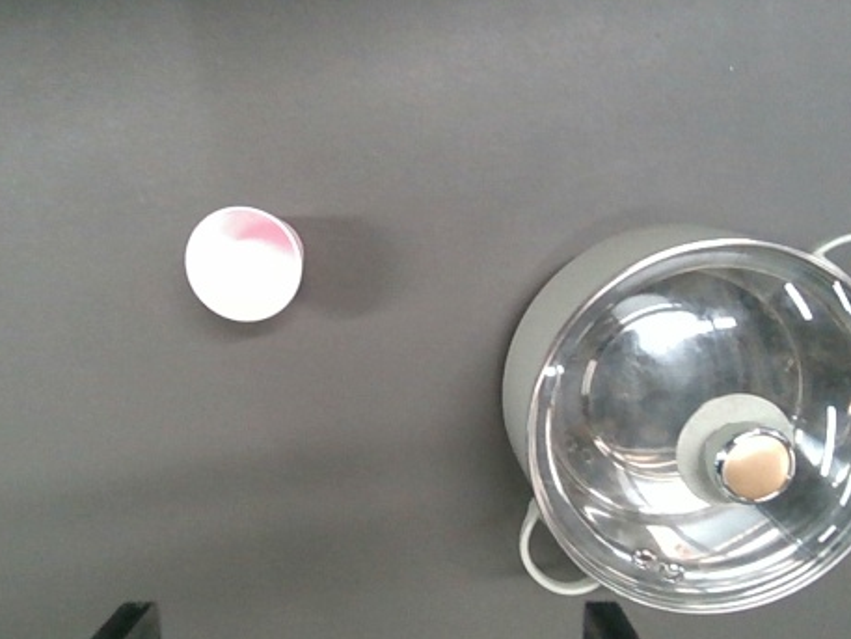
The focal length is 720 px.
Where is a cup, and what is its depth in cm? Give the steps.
Position in the image: (244, 261)
Edges: (185, 265), (304, 265)
Apparent size = 304 - 185 = 119 px
Physical size: about 8.2 cm
Distance = focal length * physical size / apparent size = 720 * 8.2 / 119 = 49.6 cm
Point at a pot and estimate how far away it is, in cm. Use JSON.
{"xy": [717, 416], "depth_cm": 41.8}
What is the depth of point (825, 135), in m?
0.537
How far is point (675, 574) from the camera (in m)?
0.479
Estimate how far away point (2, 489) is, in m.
0.608
